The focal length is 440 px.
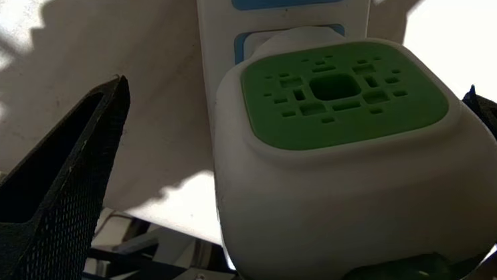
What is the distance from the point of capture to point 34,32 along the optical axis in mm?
144

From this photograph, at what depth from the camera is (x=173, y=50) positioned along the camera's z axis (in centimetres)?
15.6

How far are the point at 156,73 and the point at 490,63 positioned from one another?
0.137 metres

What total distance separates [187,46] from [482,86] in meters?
0.128

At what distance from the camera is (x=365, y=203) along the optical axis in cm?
6.9

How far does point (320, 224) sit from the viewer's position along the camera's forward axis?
70mm

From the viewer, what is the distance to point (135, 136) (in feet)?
0.576

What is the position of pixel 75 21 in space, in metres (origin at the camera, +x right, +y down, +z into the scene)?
(-0.058, -0.040, 0.144)

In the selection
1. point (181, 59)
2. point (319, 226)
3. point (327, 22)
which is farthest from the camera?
point (181, 59)

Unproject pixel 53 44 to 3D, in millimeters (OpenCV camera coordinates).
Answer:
(-67, -33, 148)

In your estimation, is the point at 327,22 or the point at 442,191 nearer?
the point at 442,191

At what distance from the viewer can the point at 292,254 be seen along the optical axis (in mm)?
70

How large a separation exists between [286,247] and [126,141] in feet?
0.395

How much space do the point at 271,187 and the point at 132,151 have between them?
0.119m

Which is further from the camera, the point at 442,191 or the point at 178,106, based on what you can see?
the point at 178,106

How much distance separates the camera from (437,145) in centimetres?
7.2

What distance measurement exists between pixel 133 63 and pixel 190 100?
0.026 m

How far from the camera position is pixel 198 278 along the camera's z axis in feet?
1.467

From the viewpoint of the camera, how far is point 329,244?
0.070m

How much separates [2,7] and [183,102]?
0.224 feet

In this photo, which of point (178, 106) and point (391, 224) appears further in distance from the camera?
point (178, 106)

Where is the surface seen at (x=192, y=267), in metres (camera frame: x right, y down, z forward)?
(-0.058, 0.131, 0.459)

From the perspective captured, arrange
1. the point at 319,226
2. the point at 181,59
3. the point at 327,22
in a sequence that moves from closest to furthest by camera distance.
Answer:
the point at 319,226, the point at 327,22, the point at 181,59
